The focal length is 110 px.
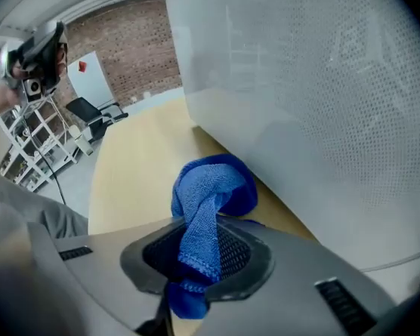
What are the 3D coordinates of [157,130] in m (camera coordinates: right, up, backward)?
(-0.158, 0.114, -0.313)

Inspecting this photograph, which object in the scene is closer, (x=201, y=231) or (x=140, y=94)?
(x=201, y=231)

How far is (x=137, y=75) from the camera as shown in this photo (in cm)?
168.6

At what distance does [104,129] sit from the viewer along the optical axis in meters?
1.138

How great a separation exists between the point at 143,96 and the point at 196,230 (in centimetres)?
297.7

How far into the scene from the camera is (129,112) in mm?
2095

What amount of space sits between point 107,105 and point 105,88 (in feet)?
1.115

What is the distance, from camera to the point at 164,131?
0.308 meters

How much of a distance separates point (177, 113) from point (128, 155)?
0.213 m

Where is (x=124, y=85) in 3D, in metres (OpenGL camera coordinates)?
(-1.767, 1.716, -1.661)

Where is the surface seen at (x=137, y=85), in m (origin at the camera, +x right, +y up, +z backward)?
(-1.529, 1.773, -1.829)

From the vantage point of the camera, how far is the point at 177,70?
2041 millimetres

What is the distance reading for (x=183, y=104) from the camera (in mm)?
406

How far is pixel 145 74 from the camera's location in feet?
5.753

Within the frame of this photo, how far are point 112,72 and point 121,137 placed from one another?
2.609 m

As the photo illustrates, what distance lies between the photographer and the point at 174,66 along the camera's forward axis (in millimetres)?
1942

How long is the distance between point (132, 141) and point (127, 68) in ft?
8.660

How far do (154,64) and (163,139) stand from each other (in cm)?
273.7

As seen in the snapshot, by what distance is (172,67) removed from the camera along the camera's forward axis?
6.379 feet
